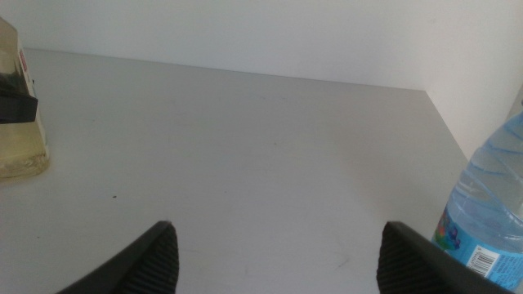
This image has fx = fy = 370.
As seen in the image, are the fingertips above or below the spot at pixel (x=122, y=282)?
Above.

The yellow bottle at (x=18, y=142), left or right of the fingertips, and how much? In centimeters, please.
Left by 23.8 cm.

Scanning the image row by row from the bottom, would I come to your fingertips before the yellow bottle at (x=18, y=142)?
Yes.

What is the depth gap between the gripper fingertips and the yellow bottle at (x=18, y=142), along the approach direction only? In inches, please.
9.0 in.

